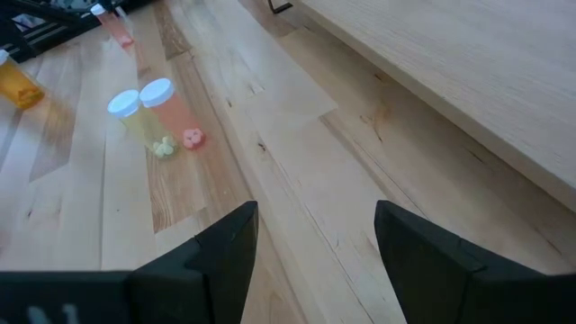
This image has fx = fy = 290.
### As pictured, is the pink bottle near <160, 99> to the left or the right of the gripper fingers?
left

### which way would the yellowish bottle near <139, 120> have to go, left or right, to be in the middle of the frame horizontally?
right

